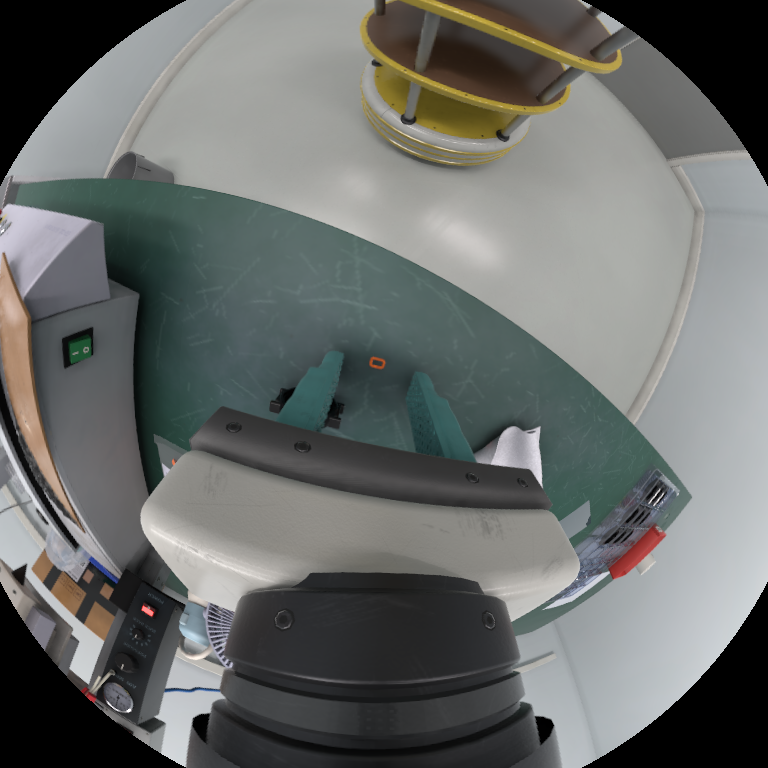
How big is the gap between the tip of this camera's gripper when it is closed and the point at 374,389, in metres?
0.02

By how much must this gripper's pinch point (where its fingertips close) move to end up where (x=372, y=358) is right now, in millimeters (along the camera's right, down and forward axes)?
(-3, -14, 6)

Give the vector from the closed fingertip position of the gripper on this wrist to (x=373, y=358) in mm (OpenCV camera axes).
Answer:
(-2, -14, 6)

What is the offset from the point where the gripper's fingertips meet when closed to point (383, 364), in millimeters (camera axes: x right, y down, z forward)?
(5, -10, 8)

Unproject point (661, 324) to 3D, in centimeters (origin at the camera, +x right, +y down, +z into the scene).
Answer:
(172.1, -36.9, 91.8)

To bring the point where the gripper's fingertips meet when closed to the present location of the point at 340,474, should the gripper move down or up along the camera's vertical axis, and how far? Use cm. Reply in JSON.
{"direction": "down", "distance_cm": 2.7}

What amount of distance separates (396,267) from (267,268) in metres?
0.09

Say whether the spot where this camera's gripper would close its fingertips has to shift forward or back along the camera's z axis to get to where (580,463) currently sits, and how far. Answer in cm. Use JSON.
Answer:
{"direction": "forward", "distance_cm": 6.6}

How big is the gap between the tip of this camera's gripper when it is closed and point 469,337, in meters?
0.08

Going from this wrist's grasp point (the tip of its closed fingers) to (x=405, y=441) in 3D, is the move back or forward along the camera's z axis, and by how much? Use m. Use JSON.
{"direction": "forward", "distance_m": 0.038}

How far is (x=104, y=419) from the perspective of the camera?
0.14 metres

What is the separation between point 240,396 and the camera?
0.664ft

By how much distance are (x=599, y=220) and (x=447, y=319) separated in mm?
1304

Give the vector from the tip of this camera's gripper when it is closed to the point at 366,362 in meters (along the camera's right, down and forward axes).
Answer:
(-0.007, -0.011, 0.009)

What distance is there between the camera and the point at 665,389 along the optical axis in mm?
896

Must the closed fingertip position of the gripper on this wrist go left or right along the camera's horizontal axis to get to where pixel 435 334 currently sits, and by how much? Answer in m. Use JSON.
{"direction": "right", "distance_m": 0.044}

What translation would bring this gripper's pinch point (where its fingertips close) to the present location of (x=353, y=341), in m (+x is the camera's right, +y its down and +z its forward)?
(-0.017, -0.026, 0.003)

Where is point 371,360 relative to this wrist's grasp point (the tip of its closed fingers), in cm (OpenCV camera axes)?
(-0.3, -1.3, 0.7)

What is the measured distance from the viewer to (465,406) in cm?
21.2
